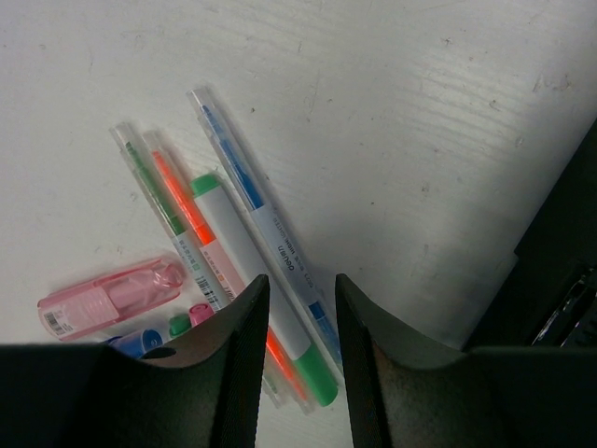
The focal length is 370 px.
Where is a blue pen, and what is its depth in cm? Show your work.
Pixel: (283, 246)
Edge pixels: (260, 231), (280, 220)
Span in the image = sqrt((280 - 260)^2 + (231 - 220)^2) = 23 px
Physical span ≈ 1.0 cm
Depth = focal length * physical span / span in the image = 370 * 1.0 / 23 = 16.1 cm
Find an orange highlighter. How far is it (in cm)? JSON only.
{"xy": [215, 254], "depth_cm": 16.8}
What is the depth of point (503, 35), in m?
0.124
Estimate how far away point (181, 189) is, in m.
0.160
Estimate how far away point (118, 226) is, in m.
0.176
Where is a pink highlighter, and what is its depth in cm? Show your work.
Pixel: (91, 305)
Edge pixels: (105, 276), (121, 320)
Span in the image = sqrt((121 - 105)^2 + (320 - 276)^2) = 47 px
Physical span ≈ 2.4 cm
Depth = focal length * physical span / span in the image = 370 * 2.4 / 47 = 18.9 cm
